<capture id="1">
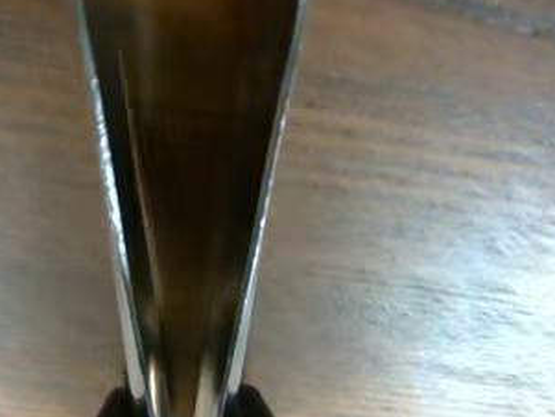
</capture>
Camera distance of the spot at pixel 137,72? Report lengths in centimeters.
7.0
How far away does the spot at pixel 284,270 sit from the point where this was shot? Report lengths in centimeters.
8.7
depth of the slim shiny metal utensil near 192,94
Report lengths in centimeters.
7.2
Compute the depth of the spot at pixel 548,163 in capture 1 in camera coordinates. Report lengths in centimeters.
8.4
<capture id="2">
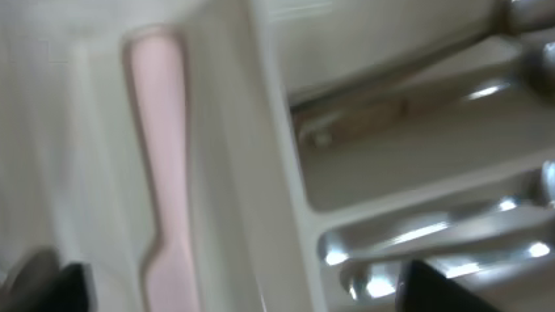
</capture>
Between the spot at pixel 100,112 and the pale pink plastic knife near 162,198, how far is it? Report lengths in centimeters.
4.9
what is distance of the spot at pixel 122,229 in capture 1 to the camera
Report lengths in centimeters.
7.9
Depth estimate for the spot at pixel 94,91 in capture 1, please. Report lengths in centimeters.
7.0
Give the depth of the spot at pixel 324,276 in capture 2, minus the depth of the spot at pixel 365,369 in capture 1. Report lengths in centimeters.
12.0
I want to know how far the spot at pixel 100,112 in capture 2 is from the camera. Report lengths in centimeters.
18.7
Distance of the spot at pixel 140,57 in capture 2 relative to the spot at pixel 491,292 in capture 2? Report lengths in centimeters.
22.2
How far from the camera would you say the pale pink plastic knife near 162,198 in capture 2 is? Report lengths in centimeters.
19.7
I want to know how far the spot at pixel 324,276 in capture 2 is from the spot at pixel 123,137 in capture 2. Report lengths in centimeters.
12.0
